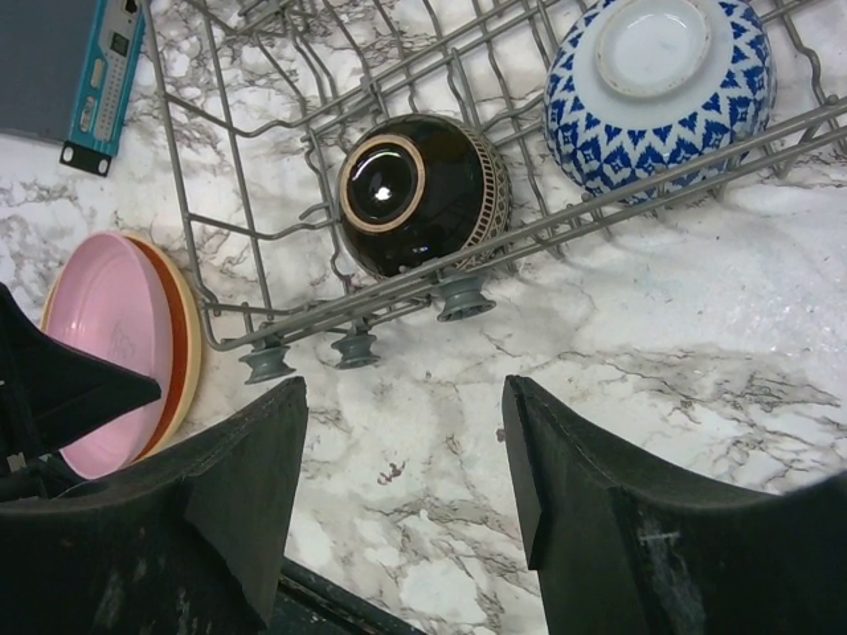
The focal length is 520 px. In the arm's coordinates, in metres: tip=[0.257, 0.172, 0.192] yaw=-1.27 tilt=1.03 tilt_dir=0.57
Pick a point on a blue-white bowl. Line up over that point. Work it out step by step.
Blue-white bowl: pixel (657, 82)
Going straight down, the gripper lands at: (544, 381)
Offset right in the picture ≈ 0.072 m
Offset up in the picture ≈ 0.134 m
Picture right, in the arm's axes = (cos(yaw), sin(yaw)) = (cos(-1.27), sin(-1.27)) = (0.296, -0.955)
Picture up, in the arm's axes = (-sin(yaw), cos(yaw)) = (0.955, 0.296)
Move = offset right × picture right + offset up × picture up = 0.072 × (0.296, -0.955) + 0.134 × (0.955, 0.296) = (0.149, -0.029) m
Goal = tip + move = (0.257, 0.172) + (0.149, -0.029) = (0.406, 0.143) m
Distance to move = √(0.149² + (-0.029)²) = 0.152 m
Lined up already (within 0.02 m)? 0.152 ≥ 0.02, so no
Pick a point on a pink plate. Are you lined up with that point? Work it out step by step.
Pink plate: pixel (110, 314)
Going straight down, the gripper lands at: (544, 381)
Offset right in the picture ≈ -0.376 m
Offset up in the picture ≈ 0.063 m
Picture right, in the arm's axes = (cos(yaw), sin(yaw)) = (cos(-1.27), sin(-1.27)) = (0.296, -0.955)
Picture up, in the arm's axes = (-sin(yaw), cos(yaw)) = (0.955, 0.296)
Move = offset right × picture right + offset up × picture up = -0.376 × (0.296, -0.955) + 0.063 × (0.955, 0.296) = (-0.051, 0.378) m
Goal = tip + move = (0.257, 0.172) + (-0.051, 0.378) = (0.206, 0.550) m
Distance to move = √((-0.051)² + 0.378²) = 0.381 m
Lined up (within 0.02 m)? 0.381 ≥ 0.02, so no
